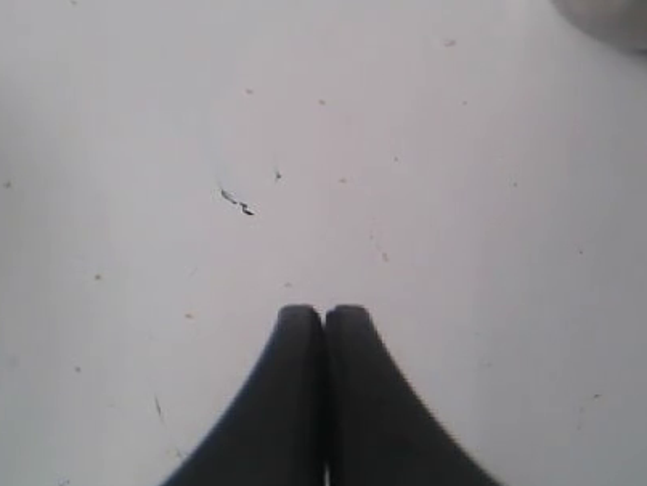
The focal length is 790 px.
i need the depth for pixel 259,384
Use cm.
9.4 cm.
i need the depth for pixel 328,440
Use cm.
9.4 cm.
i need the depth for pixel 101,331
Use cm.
25.9 cm.
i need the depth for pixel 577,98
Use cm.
27.1 cm.
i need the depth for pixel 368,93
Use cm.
27.3 cm.
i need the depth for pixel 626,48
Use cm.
27.5 cm.
